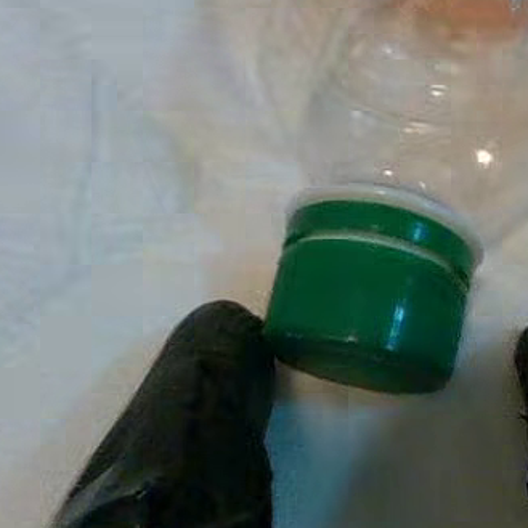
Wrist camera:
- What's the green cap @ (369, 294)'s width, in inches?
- roughly 1.2 in
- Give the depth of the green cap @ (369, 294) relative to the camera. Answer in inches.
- Maybe 3.6 in.
